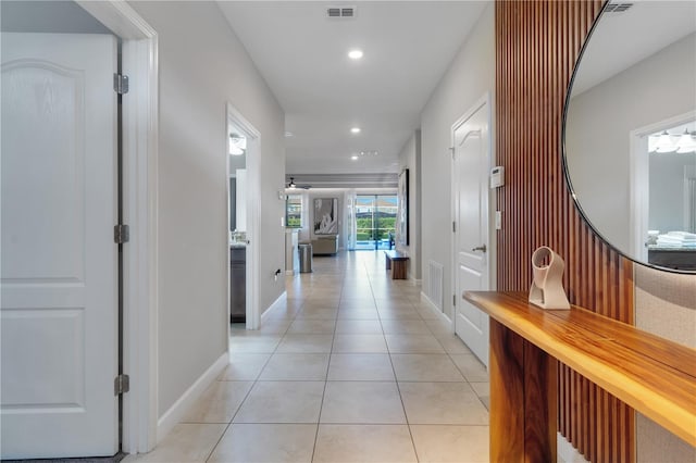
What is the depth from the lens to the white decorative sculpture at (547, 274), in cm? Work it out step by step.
Opposite edges: (549, 247), (549, 309)
Real size across the view ≈ 26.9 cm
Size in pixels = 309 - 247 = 62 px
Focal length ≈ 350 px
Distance = focal length · real size / size in pixels = 350 · 26.9 / 62 = 151.9 cm
